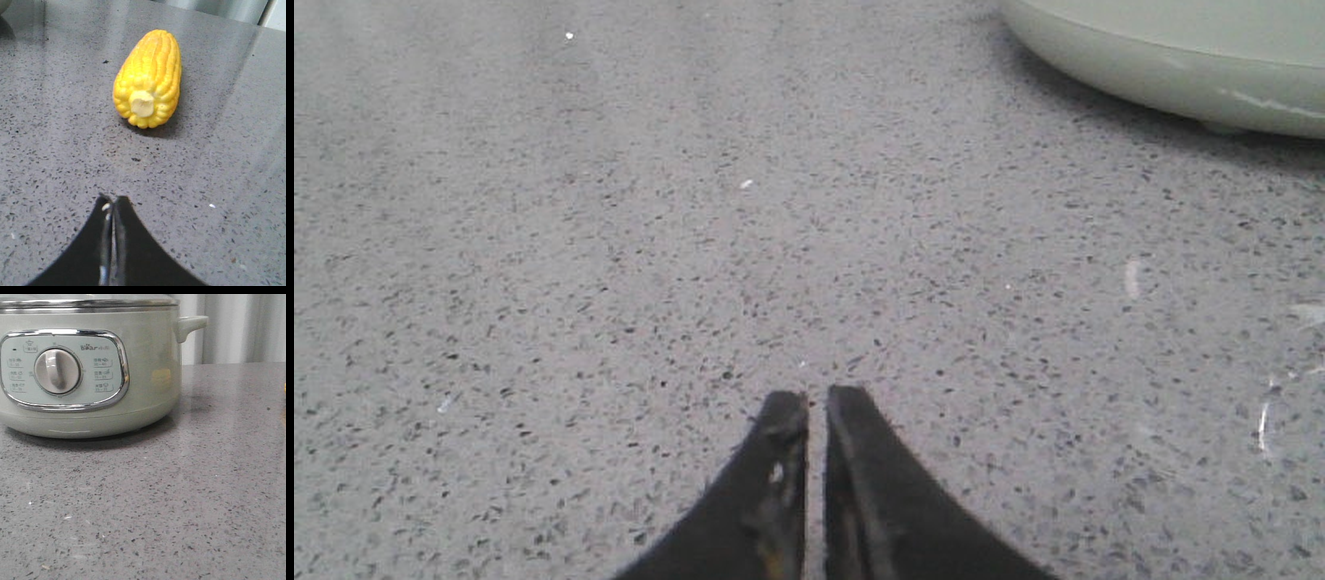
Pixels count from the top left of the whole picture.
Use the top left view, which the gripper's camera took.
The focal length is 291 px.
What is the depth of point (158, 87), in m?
0.211
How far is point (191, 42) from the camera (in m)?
0.436
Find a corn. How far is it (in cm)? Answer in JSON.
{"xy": [150, 77], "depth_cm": 21.0}
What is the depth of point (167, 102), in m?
0.215
